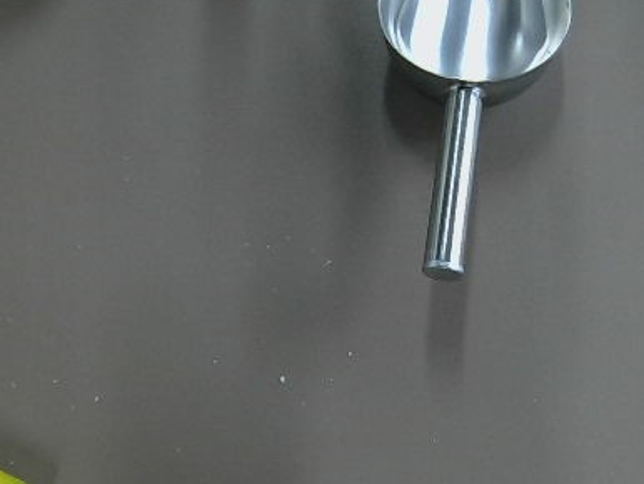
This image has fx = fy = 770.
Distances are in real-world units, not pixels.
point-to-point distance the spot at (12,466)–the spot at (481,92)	0.304 metres
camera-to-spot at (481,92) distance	0.378 metres
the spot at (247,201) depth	0.420 metres
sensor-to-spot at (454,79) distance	0.373 metres
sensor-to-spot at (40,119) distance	0.442 metres
